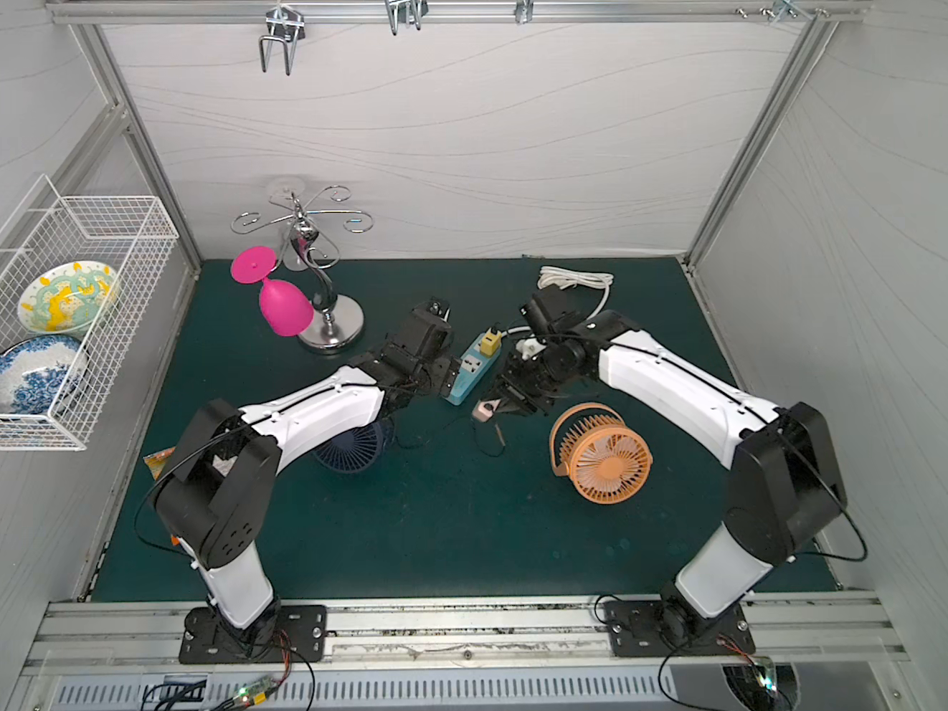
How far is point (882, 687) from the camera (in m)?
0.715
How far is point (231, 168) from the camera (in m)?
1.071
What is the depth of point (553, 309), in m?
0.702
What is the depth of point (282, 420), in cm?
51.8
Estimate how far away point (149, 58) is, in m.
0.912
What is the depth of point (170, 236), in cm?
80.8
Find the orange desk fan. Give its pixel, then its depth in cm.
(606, 459), 82.3 cm
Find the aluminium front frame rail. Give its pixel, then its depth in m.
(77, 639), 0.760 m
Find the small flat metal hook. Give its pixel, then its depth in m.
(523, 8), 0.800 m
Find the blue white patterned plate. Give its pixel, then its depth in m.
(24, 377), 0.637 m
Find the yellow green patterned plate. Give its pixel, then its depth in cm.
(64, 299), 71.5 cm
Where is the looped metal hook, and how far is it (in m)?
(406, 1), 0.783 m
